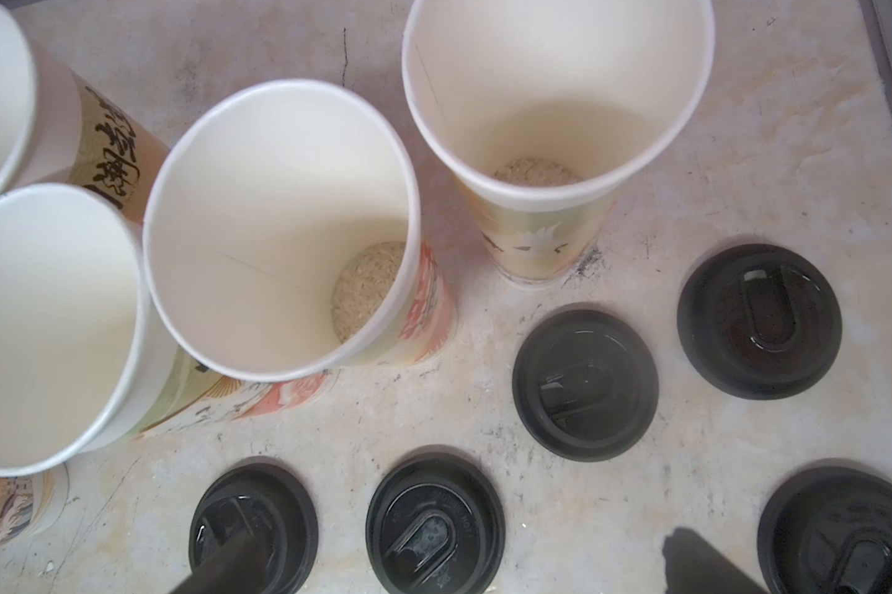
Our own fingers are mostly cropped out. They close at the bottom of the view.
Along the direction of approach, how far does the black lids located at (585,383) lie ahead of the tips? 15.4 cm.
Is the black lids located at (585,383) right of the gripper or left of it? Right.
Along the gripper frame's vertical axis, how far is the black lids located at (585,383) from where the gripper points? Down by 5.2 cm.
